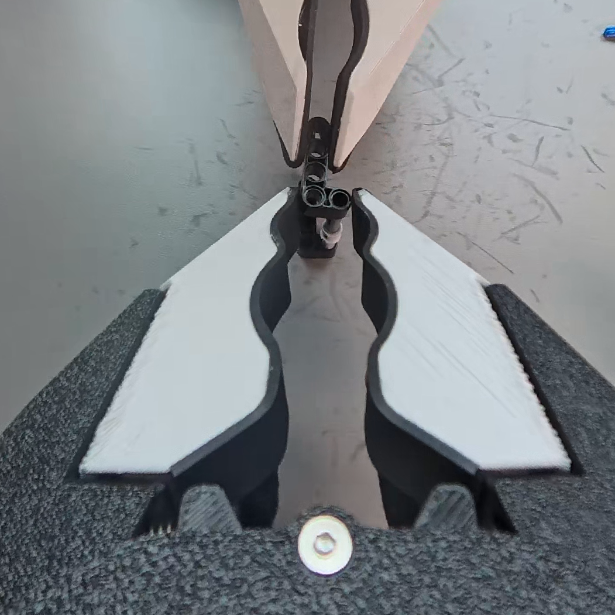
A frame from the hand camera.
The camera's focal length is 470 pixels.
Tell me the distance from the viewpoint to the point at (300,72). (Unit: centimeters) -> 12.5
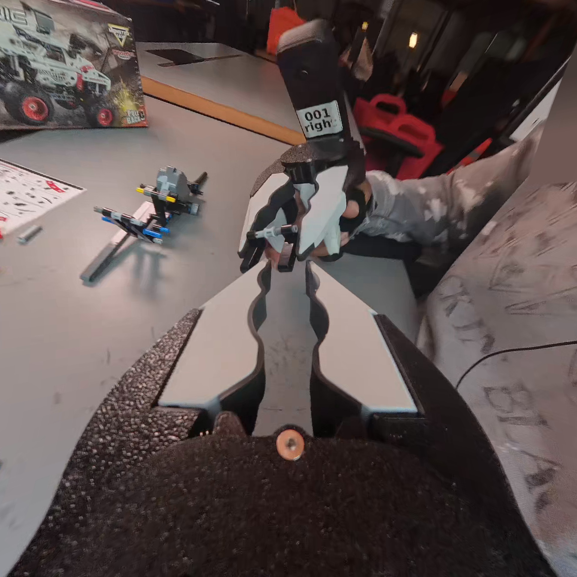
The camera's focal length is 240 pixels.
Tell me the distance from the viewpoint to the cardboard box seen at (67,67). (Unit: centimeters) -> 34.0
